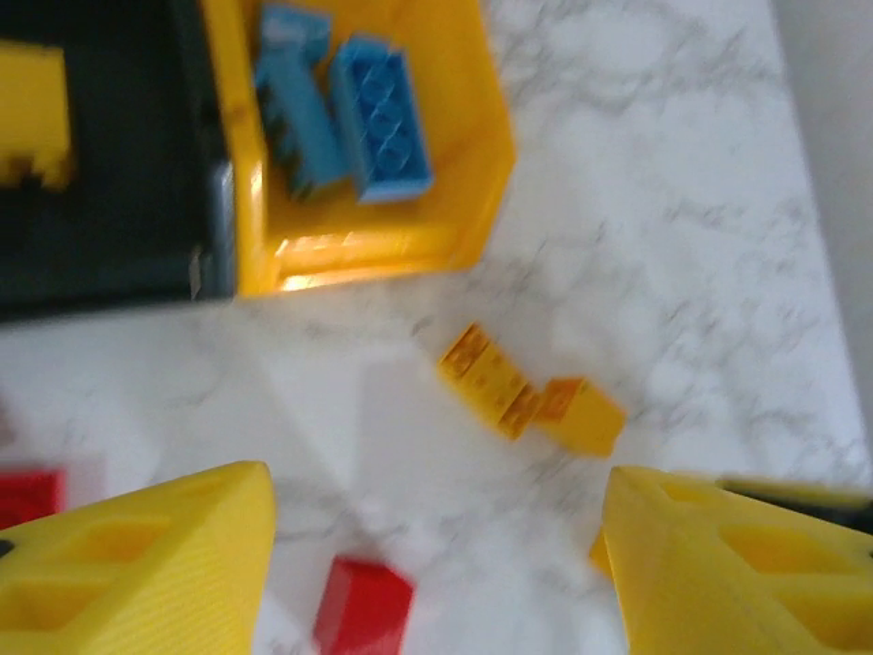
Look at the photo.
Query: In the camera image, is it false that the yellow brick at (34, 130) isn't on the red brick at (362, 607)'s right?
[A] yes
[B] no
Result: B
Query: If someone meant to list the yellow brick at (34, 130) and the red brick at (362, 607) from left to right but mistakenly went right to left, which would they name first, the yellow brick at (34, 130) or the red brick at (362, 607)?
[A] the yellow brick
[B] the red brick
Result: B
